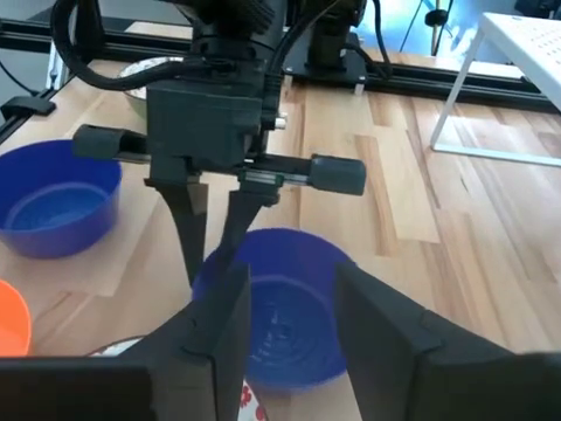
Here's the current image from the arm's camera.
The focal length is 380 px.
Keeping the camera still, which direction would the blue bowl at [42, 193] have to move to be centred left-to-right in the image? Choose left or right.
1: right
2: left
1
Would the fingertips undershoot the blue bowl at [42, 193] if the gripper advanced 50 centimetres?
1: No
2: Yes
1
